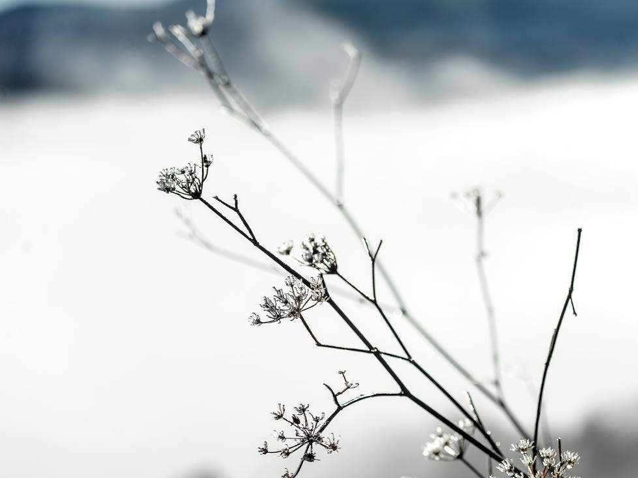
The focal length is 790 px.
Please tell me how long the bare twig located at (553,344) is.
3.8 in
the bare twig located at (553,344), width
0.1 in
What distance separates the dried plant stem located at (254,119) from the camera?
15.7 in
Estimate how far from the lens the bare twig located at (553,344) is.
13.9 in
